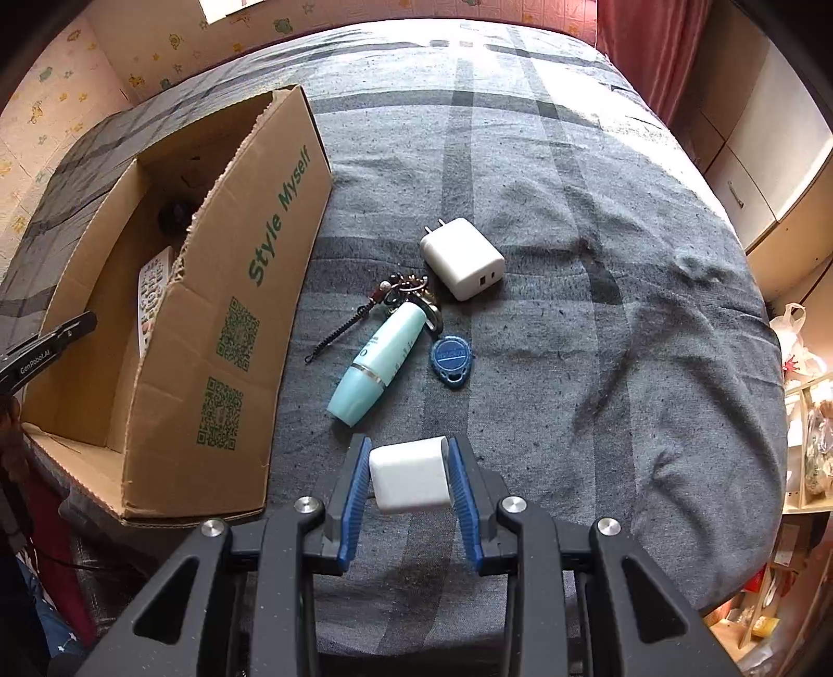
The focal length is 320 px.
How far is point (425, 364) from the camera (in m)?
0.209
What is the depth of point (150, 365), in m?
0.097
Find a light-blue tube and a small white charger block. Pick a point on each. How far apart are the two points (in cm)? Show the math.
Light-blue tube: pixel (374, 367), depth ~ 19.0 cm
Small white charger block: pixel (464, 259), depth ~ 20.8 cm
Difference in the image plane ~ 9.3 cm
Depth difference = 20.8 - 19.0 = 1.8 cm
Distance = sqrt(difference in the image plane**2 + depth difference**2) = sqrt(9.3**2 + 1.8**2) = 9.5 cm
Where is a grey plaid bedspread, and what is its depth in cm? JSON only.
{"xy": [626, 391], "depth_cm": 18.4}
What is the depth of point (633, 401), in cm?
18.1
